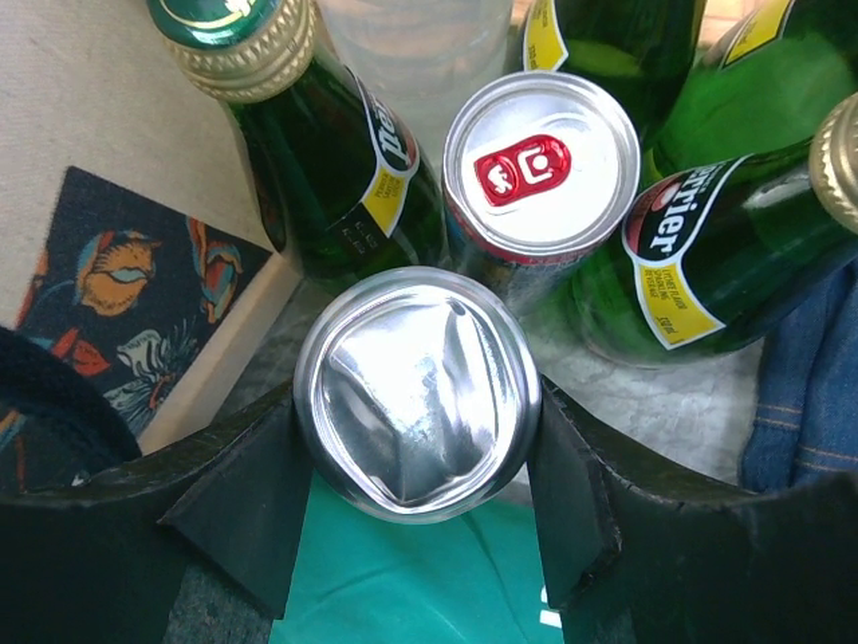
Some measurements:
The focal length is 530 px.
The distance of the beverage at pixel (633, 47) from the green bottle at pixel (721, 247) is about 0.07 m.
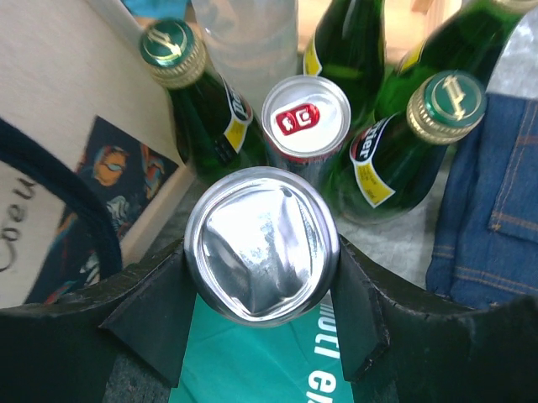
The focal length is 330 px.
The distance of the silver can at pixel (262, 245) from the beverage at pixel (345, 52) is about 0.15 m.
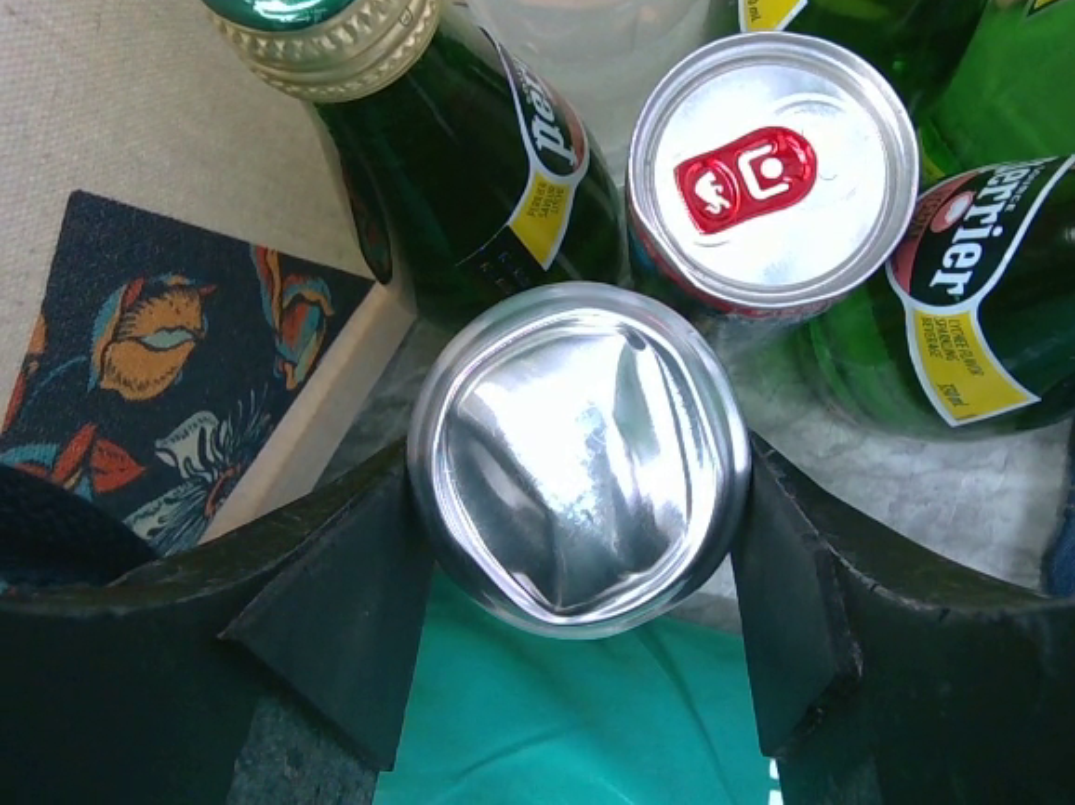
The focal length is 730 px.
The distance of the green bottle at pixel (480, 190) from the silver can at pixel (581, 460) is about 0.05 m.
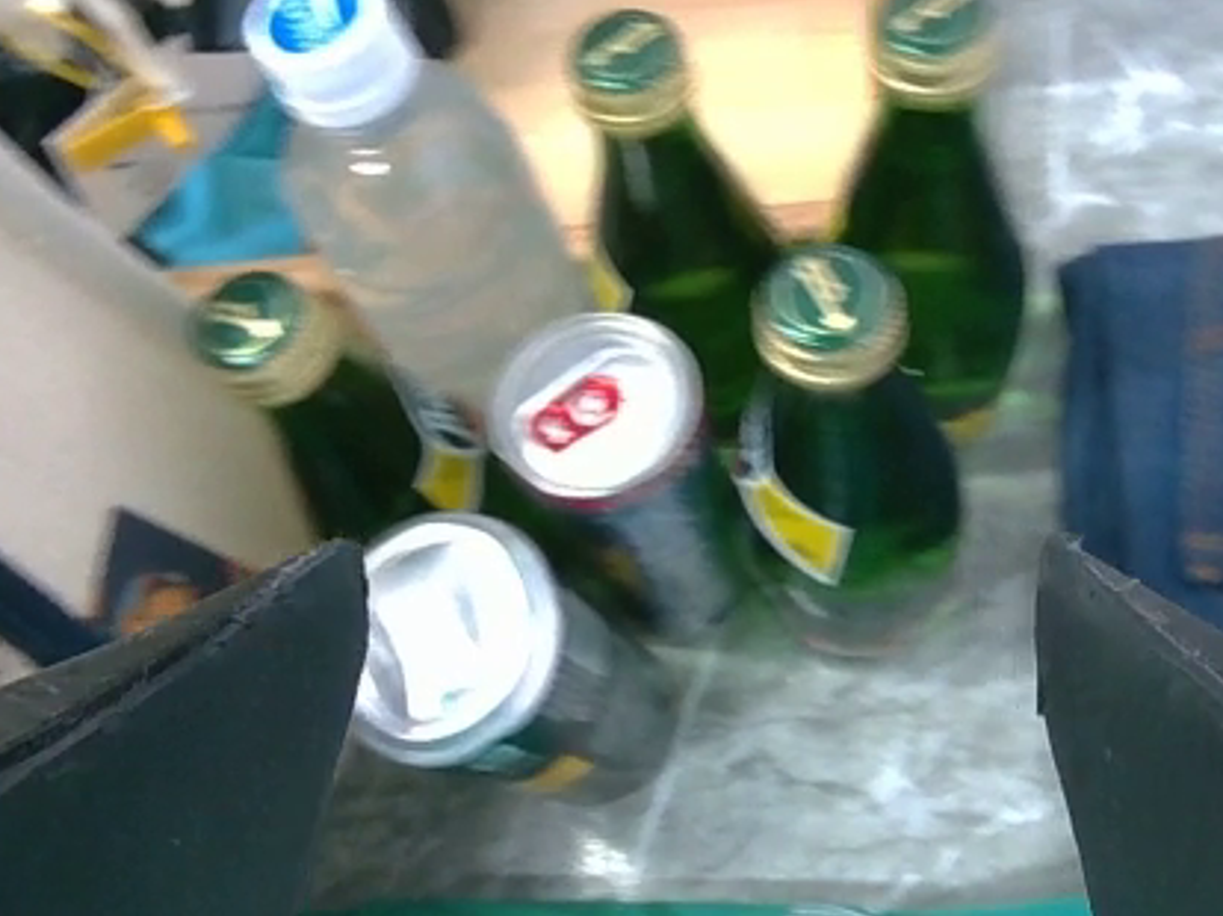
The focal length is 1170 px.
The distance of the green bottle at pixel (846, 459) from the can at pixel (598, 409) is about 0.06 m.
